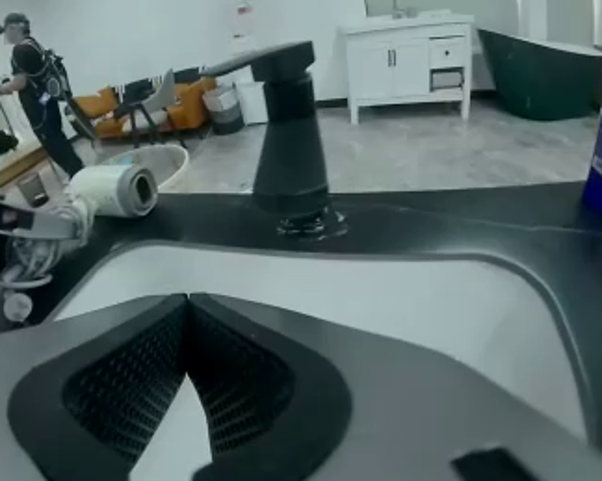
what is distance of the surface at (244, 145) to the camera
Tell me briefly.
Approximately 7.3 ft.
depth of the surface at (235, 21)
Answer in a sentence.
The surface at (235, 21) sits about 6.3 ft away.
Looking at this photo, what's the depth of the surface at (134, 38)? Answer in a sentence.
I'd say 7.0 ft.
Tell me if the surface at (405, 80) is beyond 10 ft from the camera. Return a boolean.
False
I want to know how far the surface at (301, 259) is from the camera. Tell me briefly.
1.0 ft, roughly.
